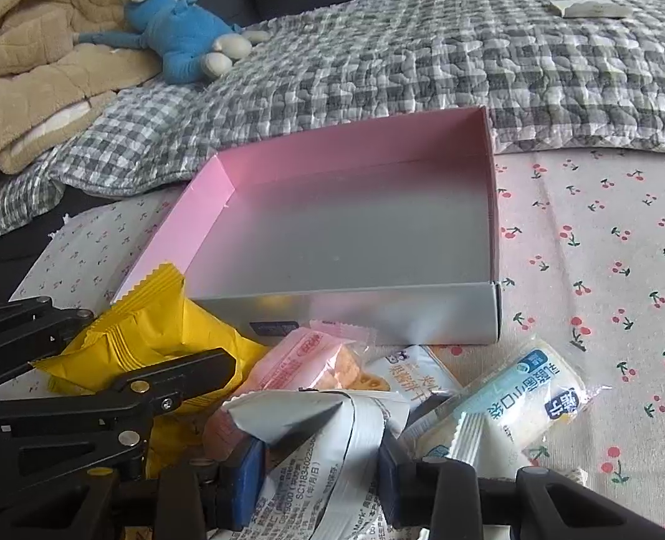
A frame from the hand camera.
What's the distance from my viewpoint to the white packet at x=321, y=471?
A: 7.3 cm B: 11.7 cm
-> B
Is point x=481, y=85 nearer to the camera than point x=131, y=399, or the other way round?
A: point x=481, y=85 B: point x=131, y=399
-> B
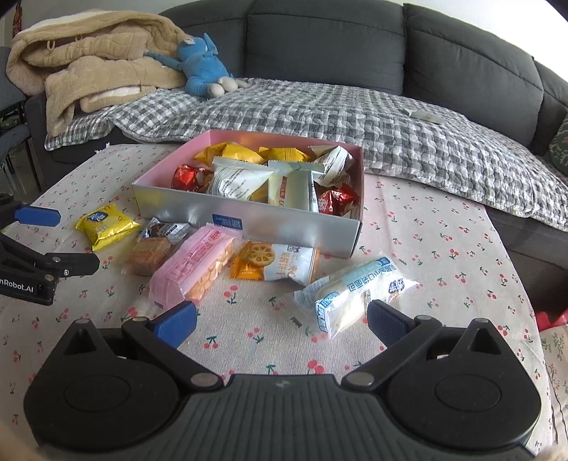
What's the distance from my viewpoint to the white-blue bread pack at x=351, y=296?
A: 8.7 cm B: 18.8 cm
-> B
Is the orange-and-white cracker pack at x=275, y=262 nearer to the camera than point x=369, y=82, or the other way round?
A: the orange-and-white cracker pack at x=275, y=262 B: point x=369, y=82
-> A
